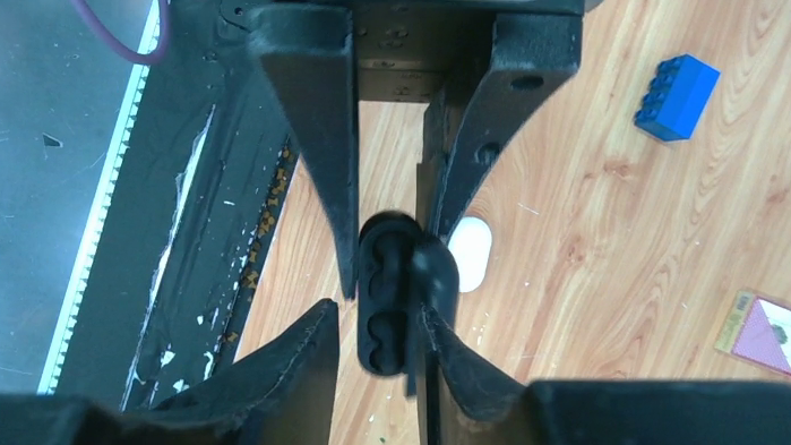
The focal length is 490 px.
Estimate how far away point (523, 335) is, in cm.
47.0
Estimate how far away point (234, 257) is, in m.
0.418
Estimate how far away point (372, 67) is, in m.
0.147
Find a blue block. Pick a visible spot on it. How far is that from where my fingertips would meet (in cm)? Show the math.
Where the fingertips would meet: at (375, 312), depth ≈ 14.9 cm
Blue block: at (684, 83), depth ≈ 42.1 cm
Forward = object depth − fingertip depth = 42.1 − 14.9 = 27.2 cm
Right of the fingertips ≈ 25.9 cm
Down from the fingertips ≈ -16.7 cm
Straight-line distance = √(forward² + right² + down²) = √(27.2² + 25.9² + (-16.7)²) = 41.1 cm
